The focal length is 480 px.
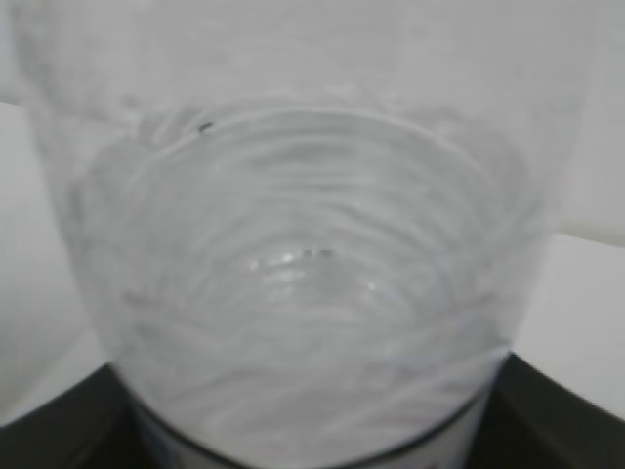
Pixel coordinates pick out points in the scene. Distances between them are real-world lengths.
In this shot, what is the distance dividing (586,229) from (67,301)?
39.1 cm

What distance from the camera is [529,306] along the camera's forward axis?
12.83 inches

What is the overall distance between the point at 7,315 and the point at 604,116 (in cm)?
42.0

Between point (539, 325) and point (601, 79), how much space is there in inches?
6.69

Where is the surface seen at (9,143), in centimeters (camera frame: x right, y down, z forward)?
(-31.4, -7.6, 49.7)

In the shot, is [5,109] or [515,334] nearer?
[515,334]

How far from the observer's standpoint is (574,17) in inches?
12.23

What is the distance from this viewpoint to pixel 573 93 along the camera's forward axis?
336 mm

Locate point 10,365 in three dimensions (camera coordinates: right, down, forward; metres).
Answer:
(-0.174, 0.085, 0.276)

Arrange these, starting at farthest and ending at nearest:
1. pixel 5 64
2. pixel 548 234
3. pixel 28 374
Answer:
pixel 5 64
pixel 548 234
pixel 28 374

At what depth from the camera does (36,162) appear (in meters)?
0.47

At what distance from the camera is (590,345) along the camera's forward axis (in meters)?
0.30

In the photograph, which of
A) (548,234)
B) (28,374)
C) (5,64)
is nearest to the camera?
(28,374)

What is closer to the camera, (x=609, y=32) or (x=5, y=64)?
(x=609, y=32)

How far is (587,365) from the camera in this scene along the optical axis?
0.29 metres

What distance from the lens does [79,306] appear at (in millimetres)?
315

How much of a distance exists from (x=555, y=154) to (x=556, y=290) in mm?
102

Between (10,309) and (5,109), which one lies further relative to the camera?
(5,109)

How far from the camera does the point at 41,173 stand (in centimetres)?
44.9

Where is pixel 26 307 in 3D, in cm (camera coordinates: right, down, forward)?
(-18.6, 5.8, 31.3)

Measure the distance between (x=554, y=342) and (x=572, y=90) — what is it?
172mm

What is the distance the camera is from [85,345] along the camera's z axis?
289mm

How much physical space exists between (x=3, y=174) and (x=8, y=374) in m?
0.25
